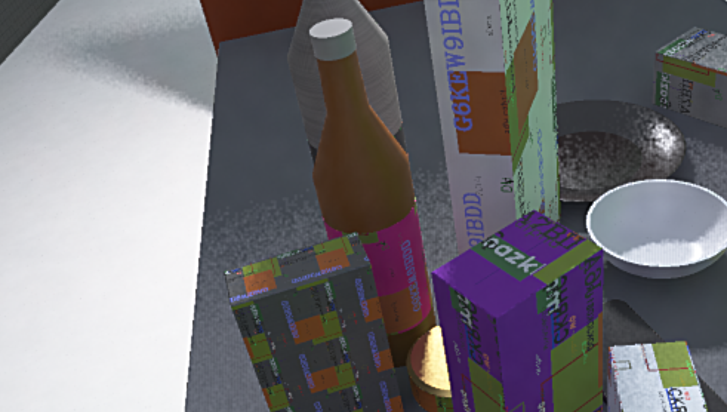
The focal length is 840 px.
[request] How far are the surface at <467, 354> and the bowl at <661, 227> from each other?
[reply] 33.9cm
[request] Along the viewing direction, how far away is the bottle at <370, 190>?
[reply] 62.2cm
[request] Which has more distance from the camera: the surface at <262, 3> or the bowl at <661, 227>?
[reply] The surface at <262, 3>
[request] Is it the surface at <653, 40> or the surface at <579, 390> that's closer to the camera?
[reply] The surface at <579, 390>
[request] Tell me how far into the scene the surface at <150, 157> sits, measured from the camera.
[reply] 272.9cm
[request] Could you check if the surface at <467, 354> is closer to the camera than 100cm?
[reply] Yes
